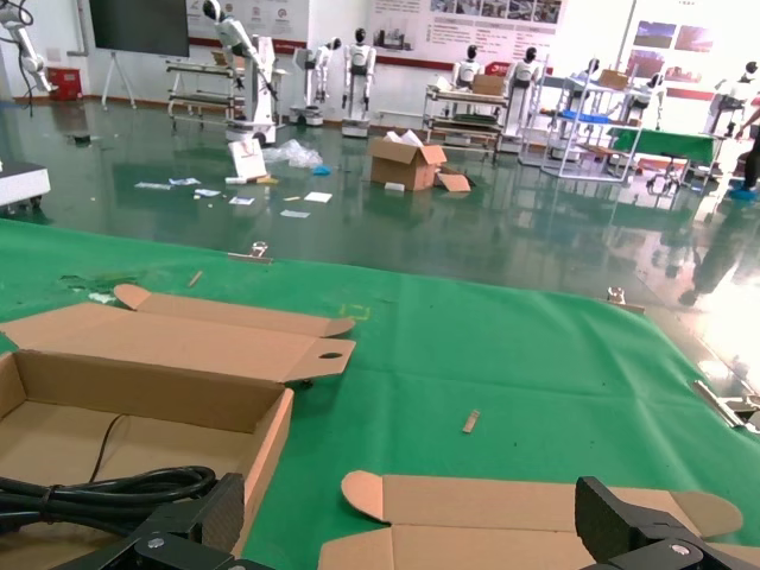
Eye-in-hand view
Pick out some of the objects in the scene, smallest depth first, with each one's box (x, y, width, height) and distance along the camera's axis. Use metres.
black cable bundle: [0, 467, 216, 70], 0.286 m
open cardboard box: [318, 471, 424, 99], 0.334 m
open cardboard box: [0, 285, 355, 285], 0.390 m
metal binder clip: [228, 241, 45, 24], 0.783 m
open cardboard box: [369, 138, 77, 53], 4.101 m
humanoid robot: [703, 61, 56, 77], 4.576 m
clear plastic bag: [262, 139, 61, 30], 4.625 m
humanoid robot: [608, 74, 58, 57], 4.762 m
humanoid robot: [504, 48, 36, 90], 5.042 m
humanoid robot: [203, 0, 74, 145], 5.198 m
humanoid robot: [444, 45, 40, 71], 5.226 m
red box: [48, 68, 34, 33], 5.583 m
humanoid robot: [342, 28, 34, 110], 5.611 m
black monitor: [89, 0, 100, 57], 5.631 m
humanoid robot: [291, 37, 51, 89], 5.809 m

